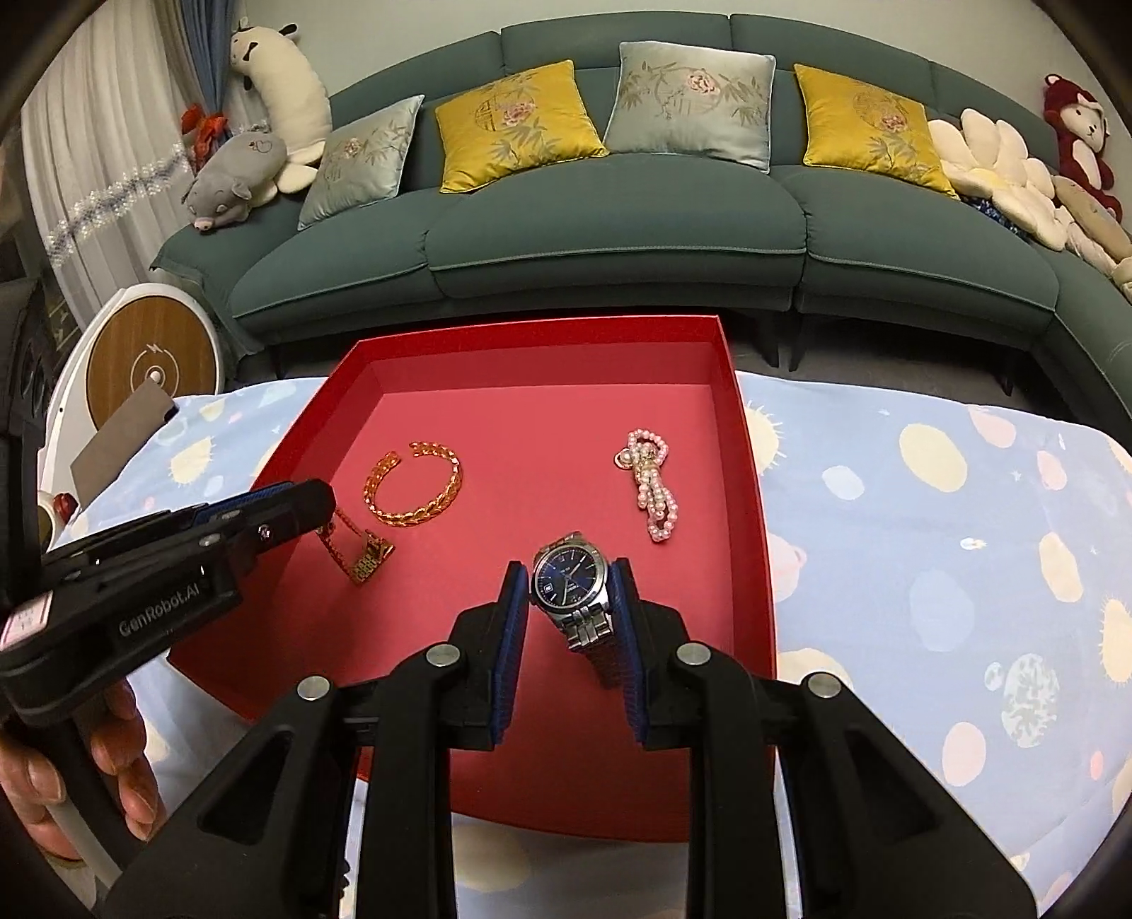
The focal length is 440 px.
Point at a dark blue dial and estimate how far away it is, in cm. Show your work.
Location: (567, 575)
Edges: (543, 604), (586, 551)
Apparent size = sqrt((586 - 543)^2 + (604 - 551)^2) = 68 px
Actual size: about 1.9 cm
Depth = focal length * actual size / apparent size = 440 * 1.9 / 68 = 12.3 cm
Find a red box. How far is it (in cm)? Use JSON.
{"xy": [536, 406], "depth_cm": 26.6}
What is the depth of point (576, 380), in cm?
27.1
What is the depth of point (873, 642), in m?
0.136
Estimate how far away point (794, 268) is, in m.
0.625
